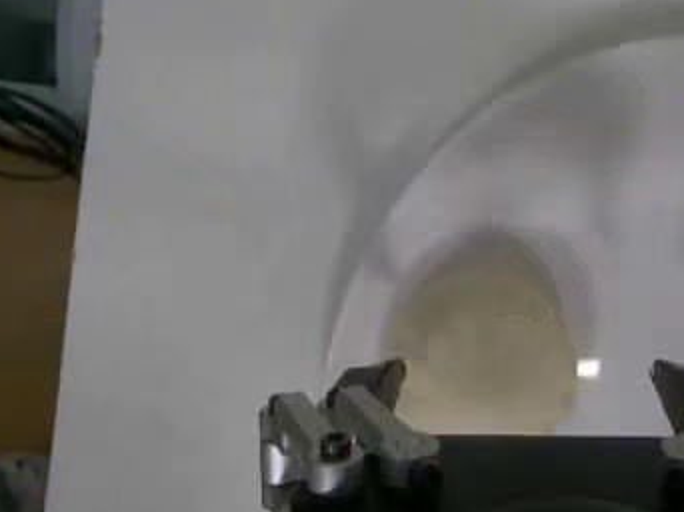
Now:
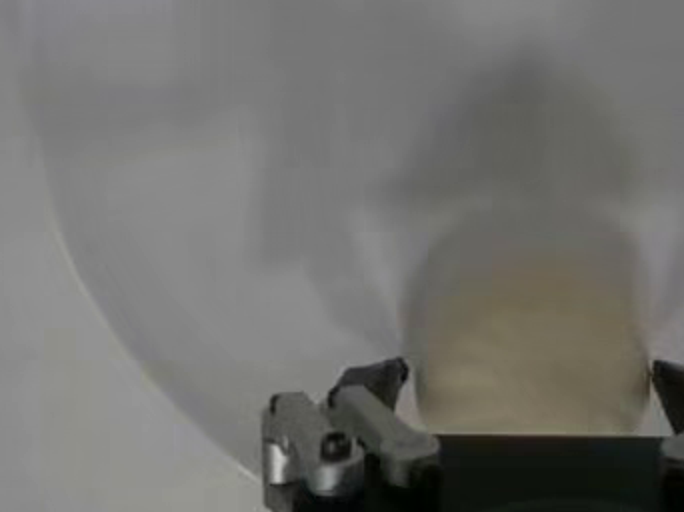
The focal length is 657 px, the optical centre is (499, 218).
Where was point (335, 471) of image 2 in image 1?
on the gripper
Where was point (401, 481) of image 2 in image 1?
on the gripper
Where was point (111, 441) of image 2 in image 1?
out of view
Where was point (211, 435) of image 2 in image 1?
out of view
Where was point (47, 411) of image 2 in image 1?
out of view
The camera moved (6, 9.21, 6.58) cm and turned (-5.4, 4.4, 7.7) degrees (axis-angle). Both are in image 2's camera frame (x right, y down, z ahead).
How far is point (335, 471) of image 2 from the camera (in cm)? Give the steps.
In image 1: it moves with the camera, so can't triangulate
Depth ≈ 13.9 cm
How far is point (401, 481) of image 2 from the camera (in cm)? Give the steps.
In image 1: it moves with the camera, so can't triangulate
Depth ≈ 14.4 cm
